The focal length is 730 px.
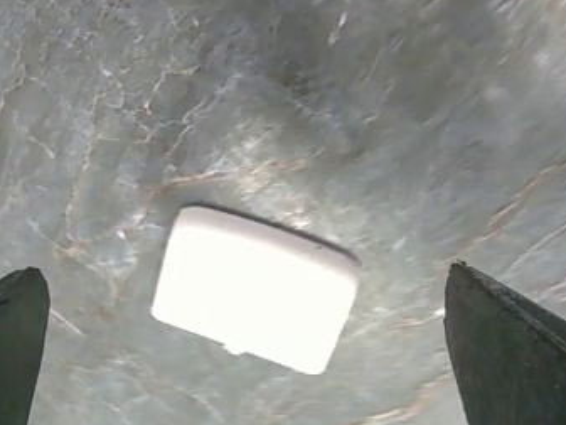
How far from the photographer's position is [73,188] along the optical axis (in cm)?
19.0

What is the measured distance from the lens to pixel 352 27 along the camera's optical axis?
0.540 ft

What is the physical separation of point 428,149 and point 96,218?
0.289ft

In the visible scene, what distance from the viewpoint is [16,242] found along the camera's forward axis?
20.0cm

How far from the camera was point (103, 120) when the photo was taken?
0.595ft

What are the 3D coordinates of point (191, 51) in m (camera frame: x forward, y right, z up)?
(0.172, -0.022, 0.038)

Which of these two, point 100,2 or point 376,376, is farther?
point 376,376

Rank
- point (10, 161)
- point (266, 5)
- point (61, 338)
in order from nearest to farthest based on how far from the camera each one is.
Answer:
point (266, 5) < point (10, 161) < point (61, 338)

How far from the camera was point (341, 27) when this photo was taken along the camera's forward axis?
165 millimetres

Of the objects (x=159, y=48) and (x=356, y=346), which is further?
(x=356, y=346)

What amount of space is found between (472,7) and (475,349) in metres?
0.075

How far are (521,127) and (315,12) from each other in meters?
0.054

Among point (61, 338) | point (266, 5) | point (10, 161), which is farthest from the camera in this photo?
point (61, 338)

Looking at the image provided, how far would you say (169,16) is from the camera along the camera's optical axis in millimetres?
169

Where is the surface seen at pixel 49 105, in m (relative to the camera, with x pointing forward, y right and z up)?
(0.182, -0.059, 0.027)

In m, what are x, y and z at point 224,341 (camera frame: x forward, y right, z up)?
(0.203, -0.016, -0.036)

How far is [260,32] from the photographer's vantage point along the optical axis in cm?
16.8

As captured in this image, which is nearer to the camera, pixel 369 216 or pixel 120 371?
pixel 369 216

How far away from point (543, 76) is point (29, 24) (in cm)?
12.1

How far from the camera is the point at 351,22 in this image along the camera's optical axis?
6.46 inches

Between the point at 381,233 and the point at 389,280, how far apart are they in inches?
0.54

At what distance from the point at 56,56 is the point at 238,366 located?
97mm

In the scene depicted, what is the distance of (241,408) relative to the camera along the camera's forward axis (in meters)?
0.212
